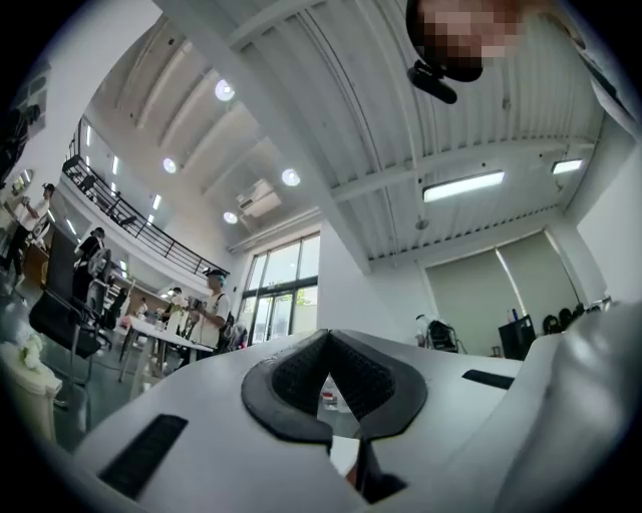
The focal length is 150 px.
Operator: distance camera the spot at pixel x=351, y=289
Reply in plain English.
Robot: Depth: 3.2 m.
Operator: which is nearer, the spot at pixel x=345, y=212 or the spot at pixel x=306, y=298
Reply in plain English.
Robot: The spot at pixel x=345, y=212 is closest.
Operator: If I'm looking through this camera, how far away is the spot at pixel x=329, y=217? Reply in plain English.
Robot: Roughly 1.9 m from the viewpoint.
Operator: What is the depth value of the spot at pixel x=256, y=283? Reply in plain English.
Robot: Looks like 5.0 m.
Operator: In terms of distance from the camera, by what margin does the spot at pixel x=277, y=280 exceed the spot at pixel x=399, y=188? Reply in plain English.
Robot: Around 2.9 m deeper.
